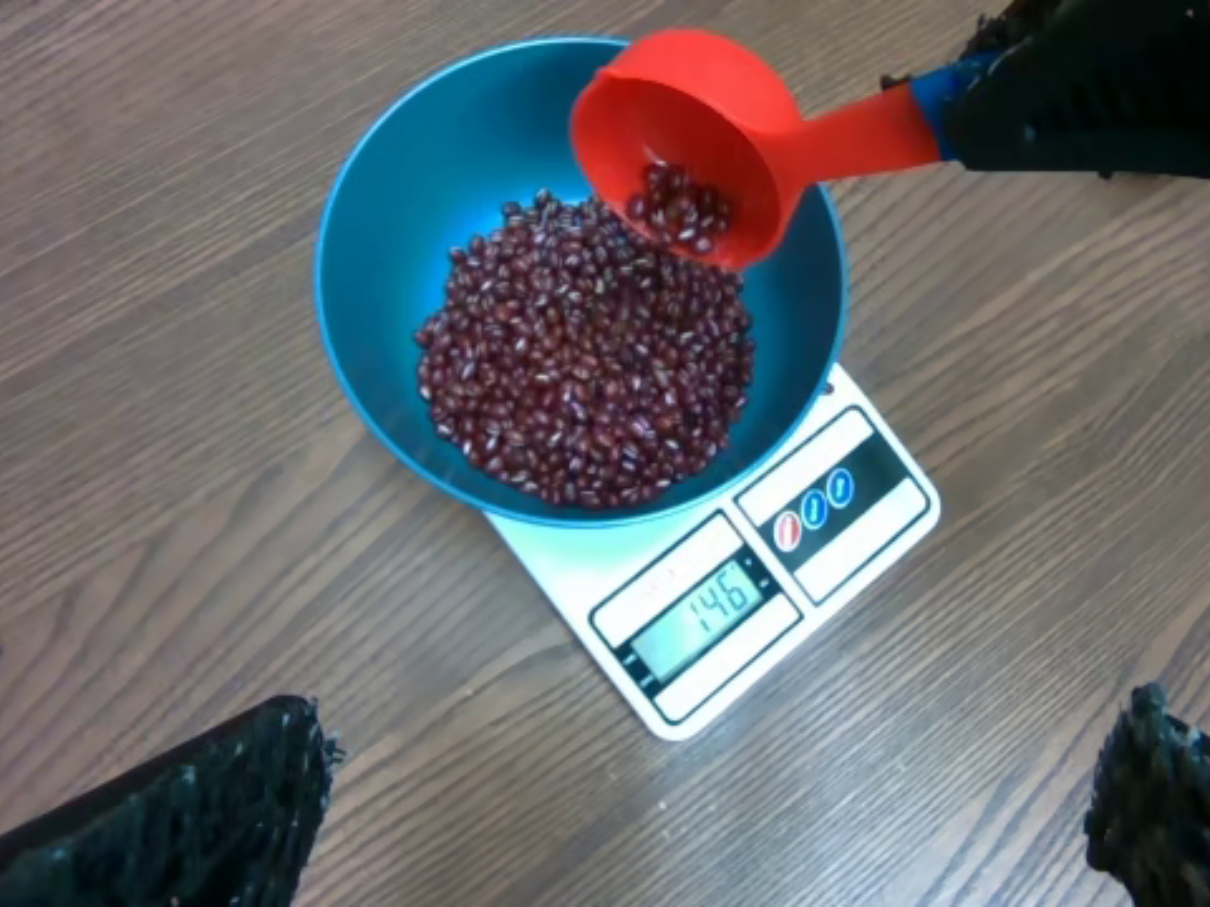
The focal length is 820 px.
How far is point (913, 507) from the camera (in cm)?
34.4
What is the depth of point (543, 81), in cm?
28.7
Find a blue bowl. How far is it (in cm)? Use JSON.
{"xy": [467, 142], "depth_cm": 29.3}
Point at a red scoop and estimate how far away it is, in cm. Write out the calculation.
Position in the image: (686, 104)
Edge pixels: (721, 263), (774, 73)
Apparent size = √((774 - 721)² + (263 - 73)²) = 197 px
Actual size ≈ 5.3 cm
Depth = focal length · actual size / apparent size = 820 · 5.3 / 197 = 22.1 cm
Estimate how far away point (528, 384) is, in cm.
29.1
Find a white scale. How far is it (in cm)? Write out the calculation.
Position in the image: (699, 590)
Edge pixels: (577, 636), (876, 413)
Apparent size = √((876 - 577)² + (636 - 413)²) = 373 px
Actual size ≈ 15.1 cm
Depth = focal length · actual size / apparent size = 820 · 15.1 / 373 = 33.2 cm
